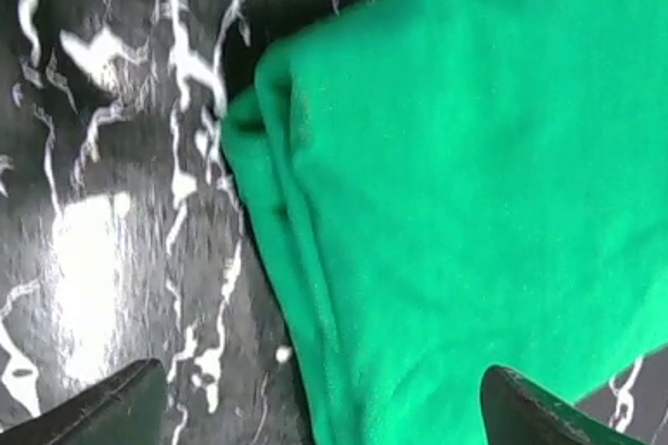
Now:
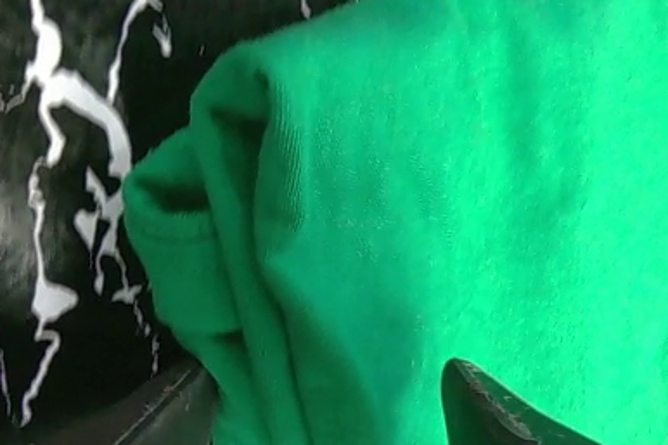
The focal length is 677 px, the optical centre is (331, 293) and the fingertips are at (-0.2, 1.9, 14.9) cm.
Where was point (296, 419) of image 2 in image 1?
[315, 260]
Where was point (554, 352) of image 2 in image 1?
[518, 239]
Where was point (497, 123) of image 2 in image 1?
[462, 78]
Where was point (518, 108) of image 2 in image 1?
[480, 67]
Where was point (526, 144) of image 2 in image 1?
[488, 90]
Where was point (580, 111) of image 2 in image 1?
[534, 66]
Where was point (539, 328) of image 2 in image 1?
[504, 221]
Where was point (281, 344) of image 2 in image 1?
[304, 215]
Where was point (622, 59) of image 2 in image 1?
[575, 26]
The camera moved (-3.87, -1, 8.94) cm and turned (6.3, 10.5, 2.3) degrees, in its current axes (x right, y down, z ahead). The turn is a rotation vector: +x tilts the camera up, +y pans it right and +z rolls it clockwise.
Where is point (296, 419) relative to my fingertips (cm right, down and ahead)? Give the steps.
Match in image 1: (315, 260)
Lens distortion: small
With the camera's turn undone = (315, 260) rotated by (-6.3, -10.5, -2.3) degrees = (189, 338)
Shift in x = 189 − 296 = -107 px
Pixels from centre = 189 − 331 = -142 px
Depth = (focal length × move right − pixels from centre × move ahead) / shift = (677 × (-3.87) − (-142) × 8.94) / (-107) = (-2619.99 − (-1269.48)) / (-107) = -1350.51 / (-107) = 12.6 cm
Right of the camera = (x − centre x) × depth / focal length = (296 − 331) × 12.6 / 677 = -0.7 cm
Down from the camera = (y − centre y) × depth / focal length = (419 − 293) × 12.6 / 677 = 2.3 cm
Offset = (right, down, depth) − fingertips = (-0.7, 2.3, 12.6) − (-0.2, 1.9, 14.9) = (-0.5, 0.4, -2.3) cm
Is that point where the fingertips would close? maybe
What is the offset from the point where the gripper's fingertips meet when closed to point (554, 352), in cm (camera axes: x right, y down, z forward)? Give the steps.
Match in image 1: (518, 239)
Lens distortion: small
With the camera's turn undone = (518, 239) rotated by (-6.3, -10.5, -2.3) degrees = (388, 310)
Shift in x = 388 − 554 = -166 px
Pixels from centre = 388 − 331 = 57 px
Depth = (focal length × move right − pixels from centre × move ahead) / shift = (677 × (-3.87) − 57 × 8.94) / (-166) = (-2619.99 − 509.58) / (-166) = -3129.57 / (-166) = 18.9 cm
Right of the camera = (x − centre x) × depth / focal length = (554 − 331) × 18.9 / 677 = 6.2 cm
Down from the camera = (y − centre y) × depth / focal length = (352 − 293) × 18.9 / 677 = 1.6 cm
Offset = (right, down, depth) − fingertips = (6.2, 1.6, 18.9) − (-0.2, 1.9, 14.9) = (6.4, -0.3, 4.0) cm
Is that point where the fingertips would close? no
